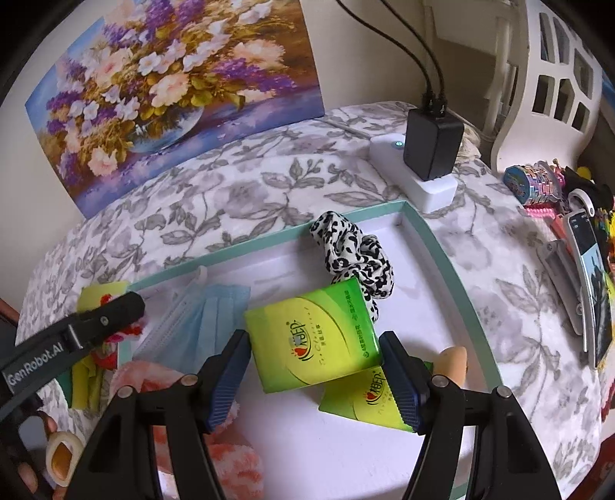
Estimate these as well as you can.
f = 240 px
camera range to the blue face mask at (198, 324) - 0.151m
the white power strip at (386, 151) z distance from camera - 0.240m
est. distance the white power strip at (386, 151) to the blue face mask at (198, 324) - 0.259m
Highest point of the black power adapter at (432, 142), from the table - 0.095m
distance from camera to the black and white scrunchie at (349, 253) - 0.140m
